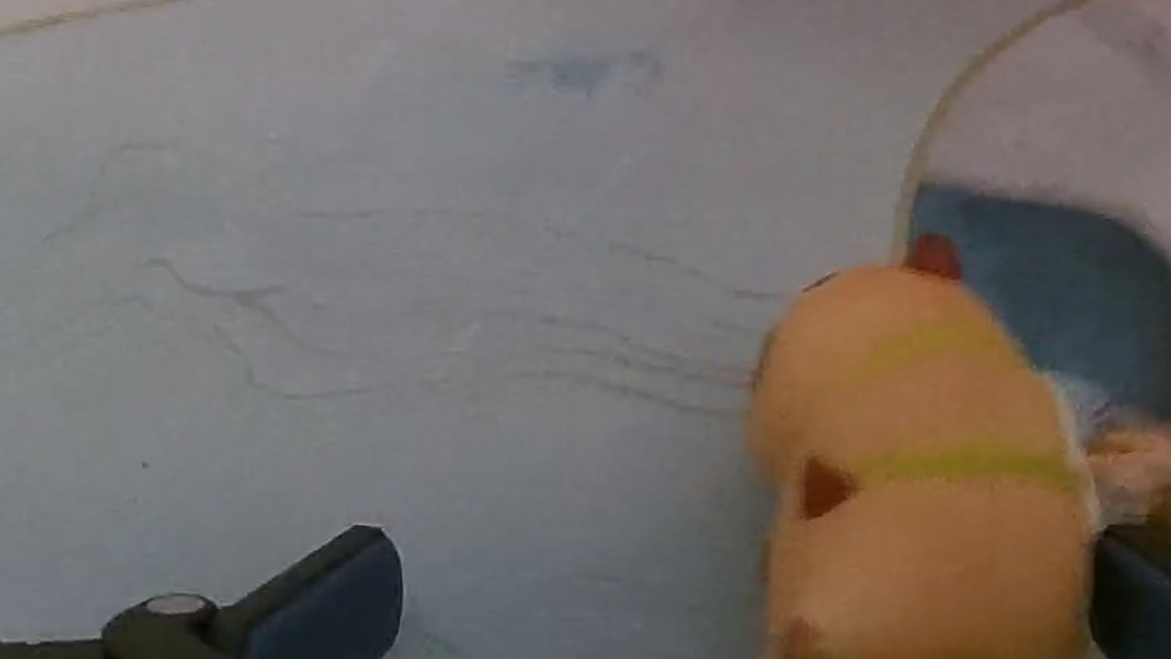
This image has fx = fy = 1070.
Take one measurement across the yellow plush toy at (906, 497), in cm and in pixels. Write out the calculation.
Actual size ≈ 4.0 cm
Opposite edges: (780, 495), (1093, 500)
Apparent size = √((1093 − 780)² + (500 − 495)²) = 313 px
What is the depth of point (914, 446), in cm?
12.7
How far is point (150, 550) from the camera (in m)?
0.153
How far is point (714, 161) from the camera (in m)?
0.214
